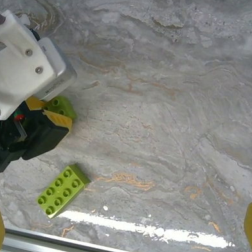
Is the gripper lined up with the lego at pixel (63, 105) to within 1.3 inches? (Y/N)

N

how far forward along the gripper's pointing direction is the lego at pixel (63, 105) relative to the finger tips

8.6 inches

